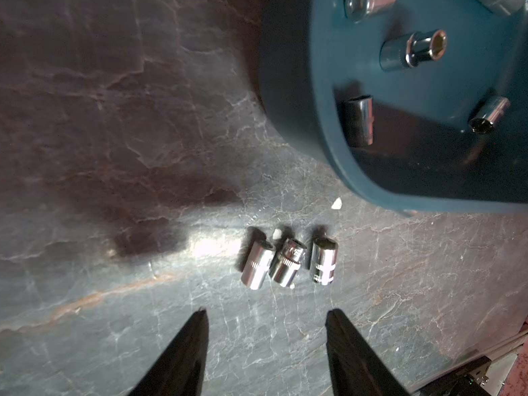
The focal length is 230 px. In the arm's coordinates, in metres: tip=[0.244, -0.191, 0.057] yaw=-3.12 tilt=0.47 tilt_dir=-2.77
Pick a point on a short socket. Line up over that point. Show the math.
Short socket: at (261, 253)
Where the gripper would land: (233, 259)
Offset right in the image ≈ 0.013 m
Offset up in the image ≈ 0.007 m
Image right, in the arm's axes = (cos(yaw), sin(yaw)) = (cos(-3.12), sin(-3.12)) = (-1.000, -0.022)
Image up, in the arm's axes = (-sin(yaw), cos(yaw)) = (0.022, -1.000)
Move = offset right × image right + offset up × image up = 0.013 × (-1.000, -0.022) + 0.007 × (0.022, -1.000) = (-0.013, -0.007) m
Goal = tip + move = (0.244, -0.191) + (-0.013, -0.007) = (0.231, -0.198) m
Length of the move = √((-0.013)² + (-0.007)²) = 0.015 m
Lined up before the move (within 0.02 m)? 0.015 < 0.02, so yes
